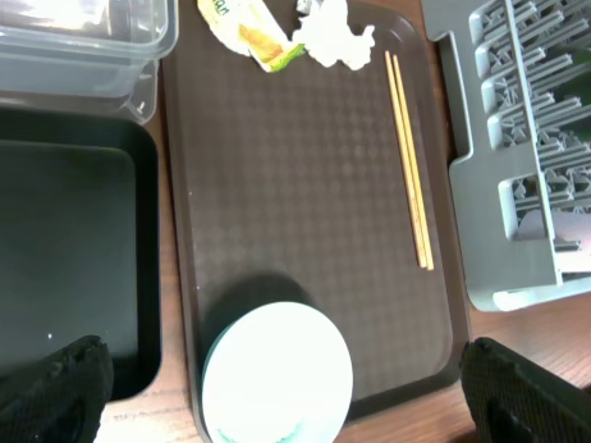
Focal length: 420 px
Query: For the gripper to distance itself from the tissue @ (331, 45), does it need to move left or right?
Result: left
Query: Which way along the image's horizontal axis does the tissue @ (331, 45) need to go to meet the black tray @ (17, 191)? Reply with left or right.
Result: left
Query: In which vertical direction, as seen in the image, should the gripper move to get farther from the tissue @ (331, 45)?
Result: down
